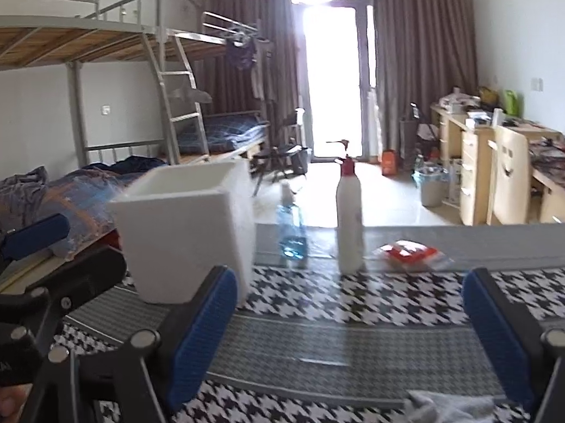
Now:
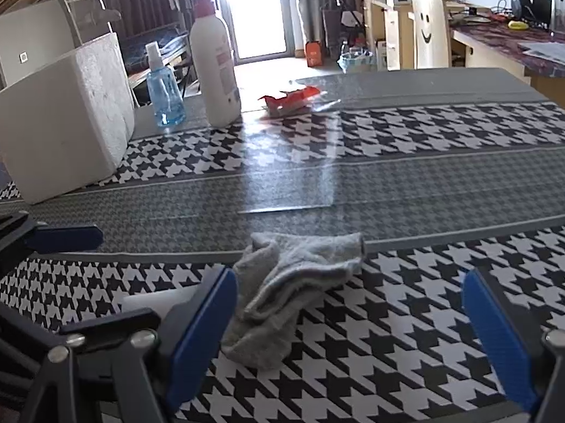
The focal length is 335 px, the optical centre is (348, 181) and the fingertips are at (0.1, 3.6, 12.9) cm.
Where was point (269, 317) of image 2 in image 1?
out of view
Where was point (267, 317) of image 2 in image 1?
out of view
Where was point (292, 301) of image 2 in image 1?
out of view
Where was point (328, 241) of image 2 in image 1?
[471, 402]
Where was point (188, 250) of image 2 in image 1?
[347, 395]
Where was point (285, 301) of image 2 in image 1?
out of view
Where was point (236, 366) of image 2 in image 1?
out of view
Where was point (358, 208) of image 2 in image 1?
[480, 370]
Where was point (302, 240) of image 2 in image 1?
[449, 399]
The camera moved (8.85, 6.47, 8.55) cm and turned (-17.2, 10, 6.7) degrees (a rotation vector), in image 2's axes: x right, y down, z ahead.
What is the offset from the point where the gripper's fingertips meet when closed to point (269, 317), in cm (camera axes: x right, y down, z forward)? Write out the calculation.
Match in image 1: out of view, so can't triangulate
Depth ≈ 15.3 cm
Right of the camera ≈ -3.9 cm
Down from the camera ≈ 6.8 cm
From the fingertips = (right, down, depth) - fingertips = (-3.9, 6.8, 15.3) - (0.1, 3.6, 12.9) = (-4.0, 3.2, 2.4) cm
Between the fingers? no
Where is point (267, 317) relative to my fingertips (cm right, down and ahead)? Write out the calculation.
Match in image 1: out of view, so can't triangulate
Depth ≈ 15.3 cm
Right of the camera ≈ -4.0 cm
Down from the camera ≈ 6.8 cm
From the fingertips = (right, down, depth) - fingertips = (-4.0, 6.8, 15.3) - (0.1, 3.6, 12.9) = (-4.1, 3.2, 2.4) cm
Between the fingers? no
